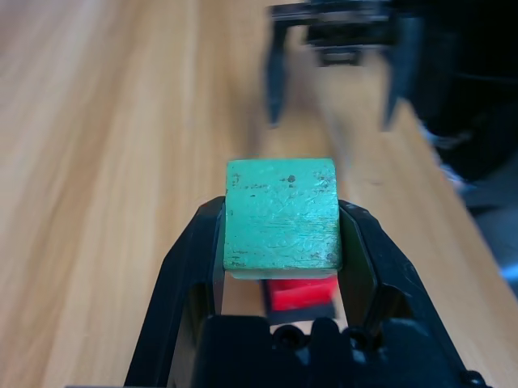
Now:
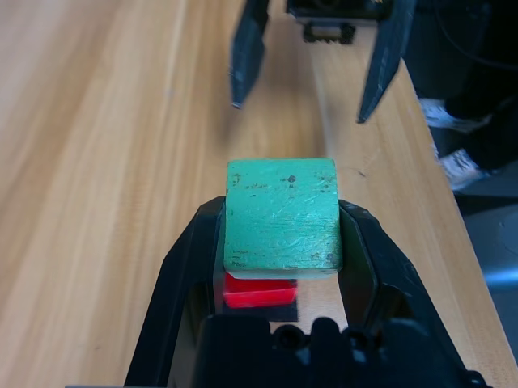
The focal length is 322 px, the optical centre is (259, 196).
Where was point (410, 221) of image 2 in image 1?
[426, 221]
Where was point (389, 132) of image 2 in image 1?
[395, 145]
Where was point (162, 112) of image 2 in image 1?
[186, 139]
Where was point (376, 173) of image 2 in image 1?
[389, 181]
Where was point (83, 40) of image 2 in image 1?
[104, 80]
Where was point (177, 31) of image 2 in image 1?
[190, 68]
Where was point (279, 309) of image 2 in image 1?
[321, 308]
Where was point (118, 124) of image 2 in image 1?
[146, 153]
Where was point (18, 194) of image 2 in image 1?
[59, 221]
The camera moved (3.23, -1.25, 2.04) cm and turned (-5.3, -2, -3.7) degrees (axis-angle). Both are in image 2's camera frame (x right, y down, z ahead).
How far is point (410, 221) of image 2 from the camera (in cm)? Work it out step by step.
Match in image 1: (426, 221)
Lens distortion: small
Corrected for the turn = (426, 221) rotated by (5.3, 2, 3.7) degrees = (439, 203)
Parallax in x = 439 - 410 = 29 px
Pixels from centre = 439 - 259 = 180 px
Depth = (focal length * move right - pixels from centre * move ahead) / parallax = (322 * 3.23 - 180 * 2.04) / 29 = (1040.06 - 367.2) / 29 = 672.86 / 29 = 23.2 cm
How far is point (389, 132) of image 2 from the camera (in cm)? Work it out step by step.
Match in image 1: (395, 145)
Lens distortion: small
Corrected for the turn = (395, 145) rotated by (5.3, 2, 3.7) degrees = (415, 123)
Parallax in x = 415 - 389 = 26 px
Pixels from centre = 415 - 259 = 156 px
Depth = (focal length * move right - pixels from centre * move ahead) / parallax = (322 * 3.23 - 156 * 2.04) / 26 = (1040.06 - 318.24) / 26 = 721.82 / 26 = 27.8 cm
